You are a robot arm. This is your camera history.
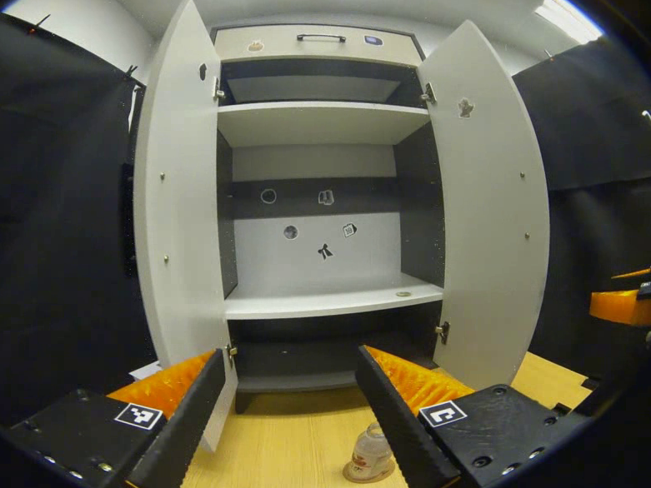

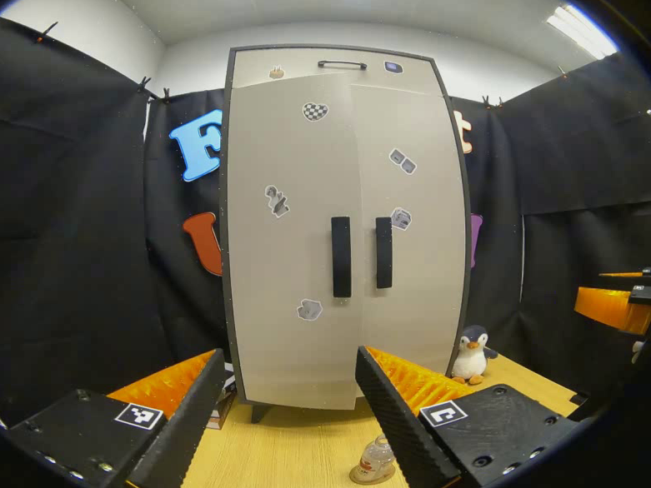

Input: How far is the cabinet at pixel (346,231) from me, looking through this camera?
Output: Around 41.9 cm
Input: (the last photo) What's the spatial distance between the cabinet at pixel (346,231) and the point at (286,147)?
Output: Around 18.9 cm
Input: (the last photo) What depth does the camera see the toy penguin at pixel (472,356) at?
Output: Around 65.5 cm
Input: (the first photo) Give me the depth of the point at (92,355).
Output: Around 59.4 cm
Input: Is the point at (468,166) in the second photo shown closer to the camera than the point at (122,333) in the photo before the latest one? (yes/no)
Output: No
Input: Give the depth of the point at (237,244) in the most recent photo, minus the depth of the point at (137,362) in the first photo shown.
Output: -37.2 cm
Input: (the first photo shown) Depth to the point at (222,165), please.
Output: Around 54.5 cm
